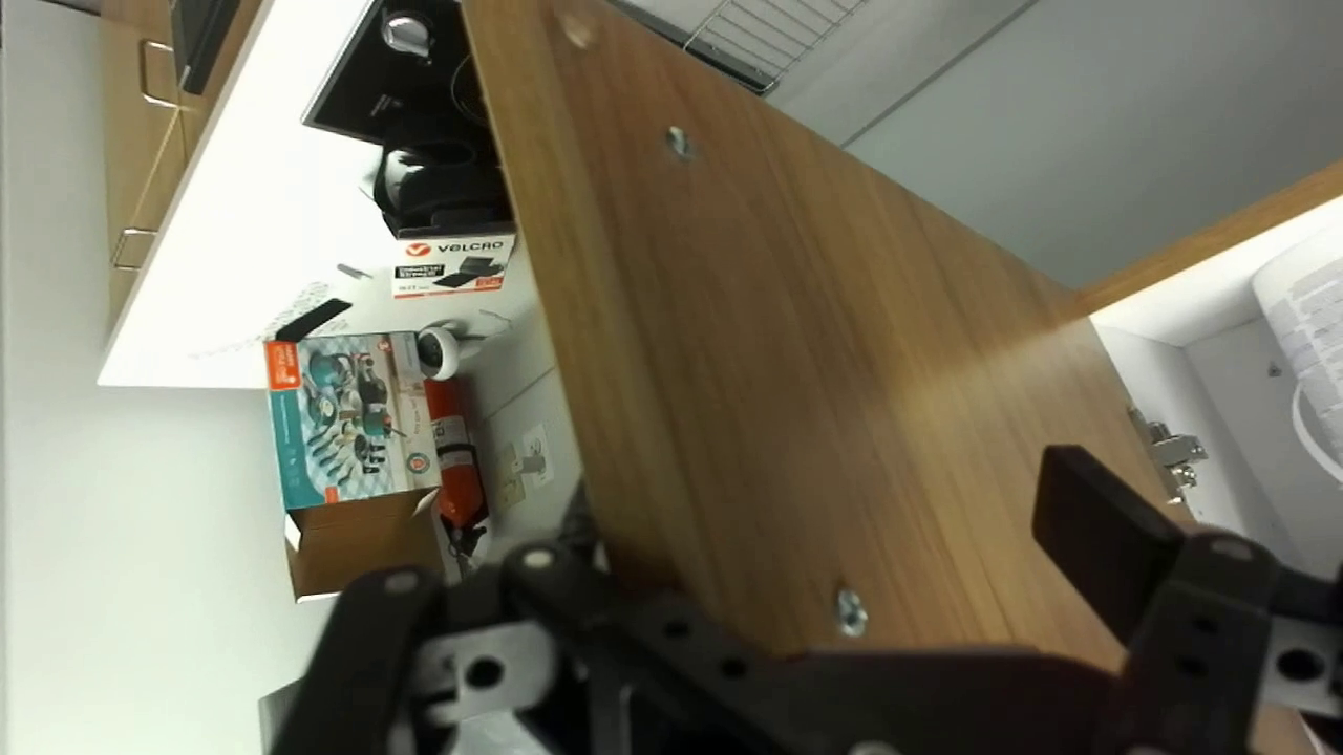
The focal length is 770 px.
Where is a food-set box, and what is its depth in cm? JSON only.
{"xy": [357, 405], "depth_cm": 123.5}
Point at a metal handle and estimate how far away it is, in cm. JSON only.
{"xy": [147, 43], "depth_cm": 112.8}
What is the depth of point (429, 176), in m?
0.925
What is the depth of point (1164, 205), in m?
0.795
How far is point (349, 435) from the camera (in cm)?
121.3
